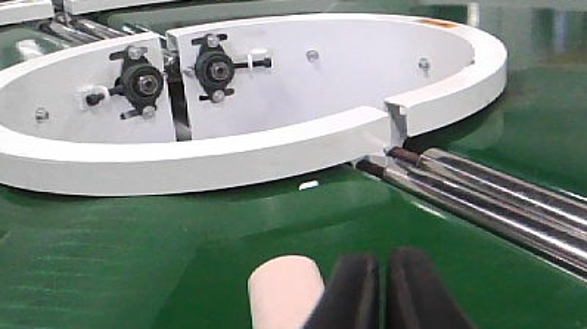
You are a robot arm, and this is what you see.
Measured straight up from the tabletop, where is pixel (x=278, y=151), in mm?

31 mm.

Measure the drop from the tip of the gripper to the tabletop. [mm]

188 mm.

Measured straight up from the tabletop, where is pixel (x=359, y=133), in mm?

31 mm.

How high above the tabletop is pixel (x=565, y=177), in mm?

0 mm.

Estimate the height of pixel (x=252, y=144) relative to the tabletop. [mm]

38 mm.

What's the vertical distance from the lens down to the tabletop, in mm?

256 mm.

